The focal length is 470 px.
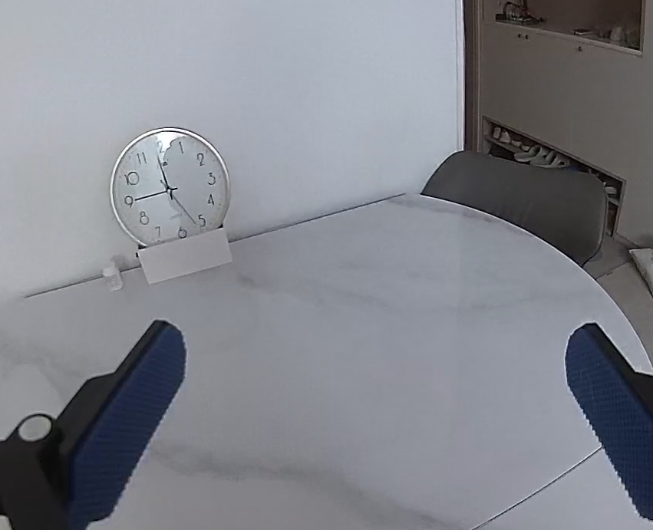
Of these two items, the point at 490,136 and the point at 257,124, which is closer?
the point at 257,124

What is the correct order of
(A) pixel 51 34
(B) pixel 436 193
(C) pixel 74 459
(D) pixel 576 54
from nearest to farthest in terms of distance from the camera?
(C) pixel 74 459 → (A) pixel 51 34 → (B) pixel 436 193 → (D) pixel 576 54

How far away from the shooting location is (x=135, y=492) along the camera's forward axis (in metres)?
0.57

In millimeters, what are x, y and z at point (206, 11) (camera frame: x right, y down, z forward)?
(-241, -473, 789)

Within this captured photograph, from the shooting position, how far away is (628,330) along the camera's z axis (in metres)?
0.69

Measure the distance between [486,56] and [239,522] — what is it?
9.255 feet

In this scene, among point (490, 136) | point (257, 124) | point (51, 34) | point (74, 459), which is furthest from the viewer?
point (490, 136)

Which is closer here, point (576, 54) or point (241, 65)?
point (241, 65)

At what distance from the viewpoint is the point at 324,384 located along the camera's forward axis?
0.71 m

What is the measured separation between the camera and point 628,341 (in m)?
0.67

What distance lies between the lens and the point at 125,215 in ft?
2.94

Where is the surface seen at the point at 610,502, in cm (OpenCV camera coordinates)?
(34.1, 31.4, 46.1)

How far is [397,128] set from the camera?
107.6 cm

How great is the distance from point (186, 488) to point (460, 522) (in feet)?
1.16

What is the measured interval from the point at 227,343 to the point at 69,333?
0.35 m

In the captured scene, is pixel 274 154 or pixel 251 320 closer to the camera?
pixel 251 320

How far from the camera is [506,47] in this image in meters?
2.38

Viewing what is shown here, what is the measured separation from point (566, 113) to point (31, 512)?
2.59m

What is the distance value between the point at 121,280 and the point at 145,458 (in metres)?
0.43

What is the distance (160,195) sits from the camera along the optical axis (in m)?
0.90

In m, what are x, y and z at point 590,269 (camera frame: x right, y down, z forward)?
(1.218, 0.051, 1.951)

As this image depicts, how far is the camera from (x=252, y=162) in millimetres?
979
